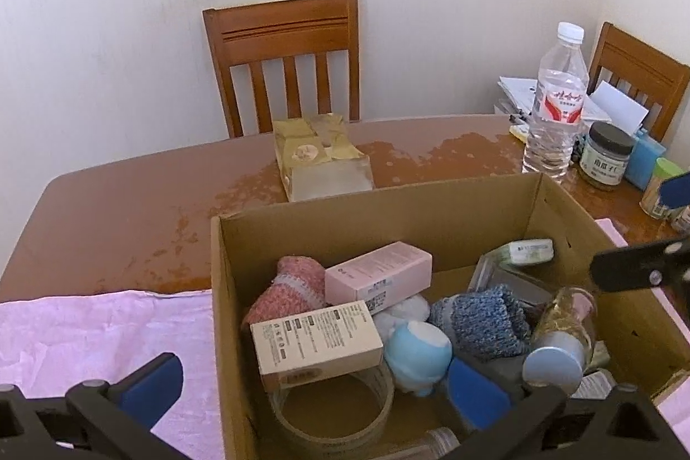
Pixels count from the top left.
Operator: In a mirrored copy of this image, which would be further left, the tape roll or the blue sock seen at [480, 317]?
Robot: The blue sock
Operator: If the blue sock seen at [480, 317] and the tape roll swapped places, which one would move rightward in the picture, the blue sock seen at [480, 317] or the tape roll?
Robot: The tape roll
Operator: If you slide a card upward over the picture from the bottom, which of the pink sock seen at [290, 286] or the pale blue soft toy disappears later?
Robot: The pink sock
